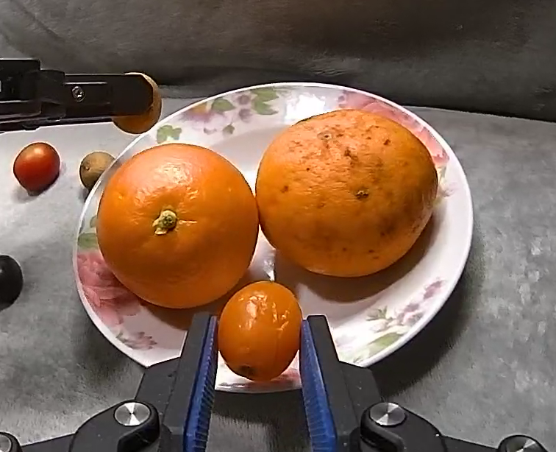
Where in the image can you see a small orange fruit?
(258,329)

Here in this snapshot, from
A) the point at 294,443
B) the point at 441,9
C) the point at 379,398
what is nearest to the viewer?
the point at 379,398

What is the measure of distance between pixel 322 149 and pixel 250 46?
0.479 ft

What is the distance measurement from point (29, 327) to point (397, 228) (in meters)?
0.182

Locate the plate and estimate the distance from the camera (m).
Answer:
(454,219), 0.178 m

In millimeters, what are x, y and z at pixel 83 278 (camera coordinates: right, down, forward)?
(-83, 23, 181)

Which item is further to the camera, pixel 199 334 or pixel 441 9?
pixel 441 9

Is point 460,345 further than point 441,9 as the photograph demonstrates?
No

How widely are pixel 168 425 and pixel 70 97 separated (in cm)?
13.5

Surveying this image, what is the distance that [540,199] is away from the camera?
0.209 meters

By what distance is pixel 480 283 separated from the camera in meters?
0.184

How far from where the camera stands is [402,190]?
16.0 cm

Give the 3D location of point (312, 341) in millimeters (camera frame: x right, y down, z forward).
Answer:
(9, 29, 109)

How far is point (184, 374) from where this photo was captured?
0.092 meters

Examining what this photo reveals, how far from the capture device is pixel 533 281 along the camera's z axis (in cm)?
18.0

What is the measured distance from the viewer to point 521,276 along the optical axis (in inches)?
7.21

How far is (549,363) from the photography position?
15.3cm

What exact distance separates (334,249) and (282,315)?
48 millimetres

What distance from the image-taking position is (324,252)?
0.540 feet
